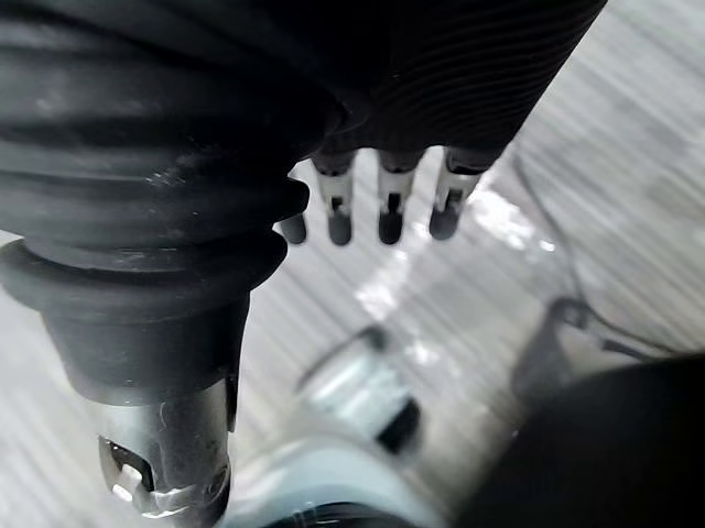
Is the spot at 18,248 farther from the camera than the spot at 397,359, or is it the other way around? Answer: the spot at 397,359
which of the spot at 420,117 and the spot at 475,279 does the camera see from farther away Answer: the spot at 475,279
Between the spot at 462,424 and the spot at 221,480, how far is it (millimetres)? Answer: 605 mm
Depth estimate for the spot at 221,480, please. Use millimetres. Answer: 93 mm
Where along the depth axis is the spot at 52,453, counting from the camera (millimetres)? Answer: 722 mm
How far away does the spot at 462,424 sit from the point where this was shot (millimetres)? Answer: 602 mm
